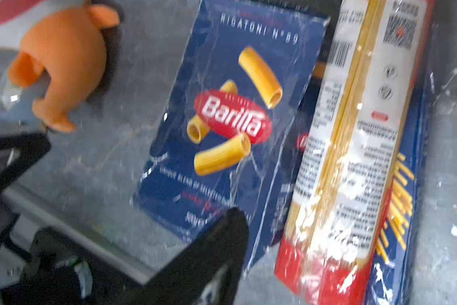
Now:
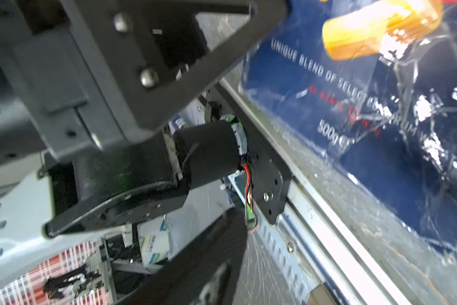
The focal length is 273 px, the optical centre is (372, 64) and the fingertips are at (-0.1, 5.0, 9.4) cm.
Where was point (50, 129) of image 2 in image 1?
out of view
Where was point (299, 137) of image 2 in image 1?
[171, 227]
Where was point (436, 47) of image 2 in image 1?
[247, 163]
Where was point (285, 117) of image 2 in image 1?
[164, 215]
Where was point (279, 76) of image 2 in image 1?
[162, 189]
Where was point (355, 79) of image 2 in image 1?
[209, 184]
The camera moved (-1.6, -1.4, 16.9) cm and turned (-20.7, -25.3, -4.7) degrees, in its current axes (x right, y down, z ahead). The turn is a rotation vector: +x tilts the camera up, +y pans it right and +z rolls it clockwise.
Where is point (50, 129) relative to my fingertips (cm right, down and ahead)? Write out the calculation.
In image 1: out of view, so can't triangulate
Estimated depth ≈ 10.4 cm
Right of the camera ≈ -12.3 cm
Down from the camera ≈ 2.3 cm
From the fingertips = (right, down, depth) - fingertips = (-12.3, 2.3, 10.4) - (-0.1, 5.0, 9.4) = (-12.2, -2.7, 1.0) cm
Between the fingers? no
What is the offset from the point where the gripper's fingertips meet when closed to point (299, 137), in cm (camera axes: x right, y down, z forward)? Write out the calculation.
In image 1: (171, 227)
Lens distortion: small, but non-square pixels can throw off triangulation
Estimated depth ≈ 14.7 cm
Right of the camera ≈ -3.9 cm
Down from the camera ≈ 3.6 cm
From the fingertips = (right, down, depth) - fingertips = (-3.9, 3.6, 14.7) - (-0.1, 5.0, 9.4) = (-3.8, -1.4, 5.3) cm
Between the fingers? no
